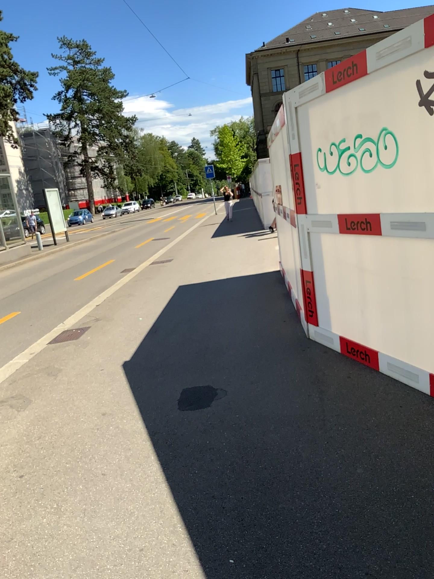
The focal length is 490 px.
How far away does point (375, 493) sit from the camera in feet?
7.19

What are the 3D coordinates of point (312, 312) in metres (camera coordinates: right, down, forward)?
(0.86, 0.22, 4.43)

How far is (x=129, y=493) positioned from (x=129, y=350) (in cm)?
258

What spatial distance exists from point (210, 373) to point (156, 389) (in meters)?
0.46

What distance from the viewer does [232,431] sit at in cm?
294

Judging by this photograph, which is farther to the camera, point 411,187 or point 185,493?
point 411,187

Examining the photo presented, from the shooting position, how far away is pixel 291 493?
2.28 metres

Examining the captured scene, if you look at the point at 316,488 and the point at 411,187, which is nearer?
the point at 316,488

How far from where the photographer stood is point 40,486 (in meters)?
2.67

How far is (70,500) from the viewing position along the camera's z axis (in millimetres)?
2494

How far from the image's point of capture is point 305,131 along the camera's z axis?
151 inches

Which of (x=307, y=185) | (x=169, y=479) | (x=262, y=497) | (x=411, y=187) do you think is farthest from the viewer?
(x=307, y=185)

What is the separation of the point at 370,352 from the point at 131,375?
1.96m

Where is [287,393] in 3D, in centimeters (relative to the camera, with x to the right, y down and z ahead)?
(48, 73, 336)

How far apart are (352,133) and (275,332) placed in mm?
2134

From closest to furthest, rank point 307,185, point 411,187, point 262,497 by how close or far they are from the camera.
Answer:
1. point 262,497
2. point 411,187
3. point 307,185

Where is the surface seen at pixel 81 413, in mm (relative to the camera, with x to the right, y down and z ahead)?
(-1001, 924, 3559)

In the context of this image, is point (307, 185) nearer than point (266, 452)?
No

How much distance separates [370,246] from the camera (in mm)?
3346

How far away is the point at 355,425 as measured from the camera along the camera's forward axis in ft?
9.16

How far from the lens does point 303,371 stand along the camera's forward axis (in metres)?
3.72

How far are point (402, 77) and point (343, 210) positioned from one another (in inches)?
40.4

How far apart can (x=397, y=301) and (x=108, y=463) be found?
6.77ft
